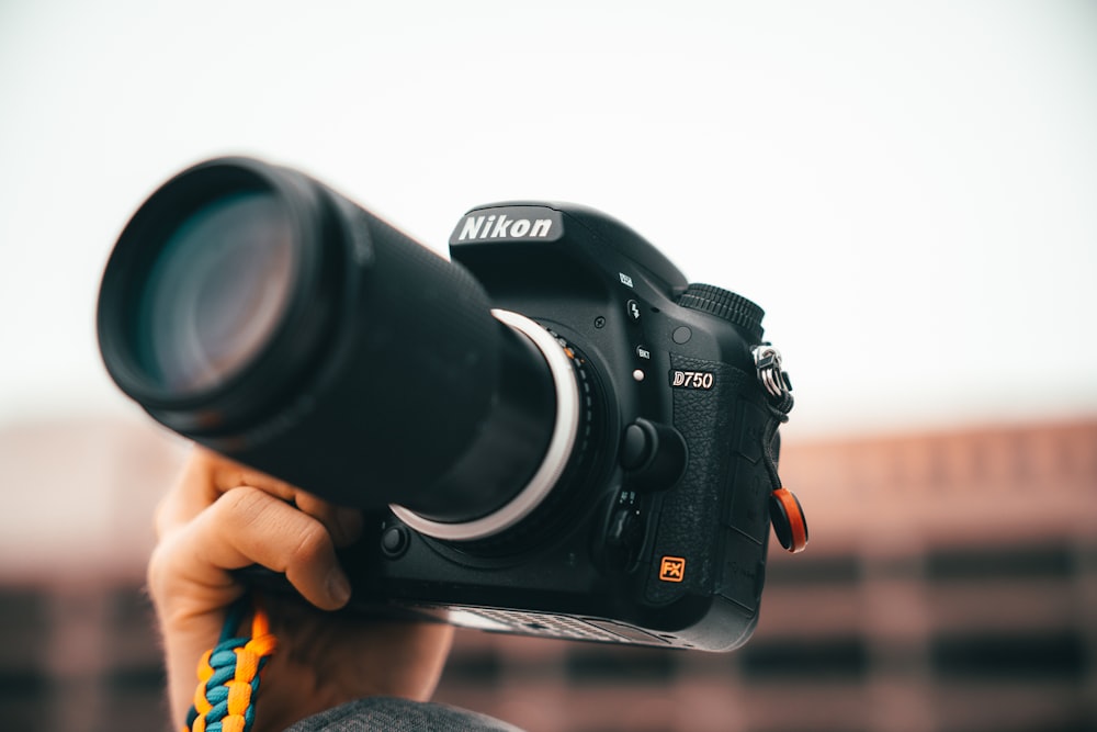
Note to self: check how much farther the mode dial at (724, 306) is from the camera than the lens front element at (214, 292). [inches] Number only. 4.1
Note to self: check how much farther the camera grip at (715, 493) is from the camera than point (170, 238). [inches] Number only. 2.8
Note to self: check how much farther point (533, 265) is from the camera than the camera lens at (331, 349). [inches] Number only. 4.9
In the actual world, the mode dial at (724, 306) is how far from the camera lens at (331, 349) (inches)? Number only. 6.4
Quick one: depth of point (410, 333) (inches)? Number only. 13.8
Checking: how far is point (206, 244) from my camera right now (inches)? Number only. 14.2
What's the as-the-crow-flies distance from the lens front element at (214, 292) to the camera grip at (715, 493) (inches)? Number only. 6.4
Checking: how far is point (410, 333) from point (170, 238) (inches)? Number only. 2.6
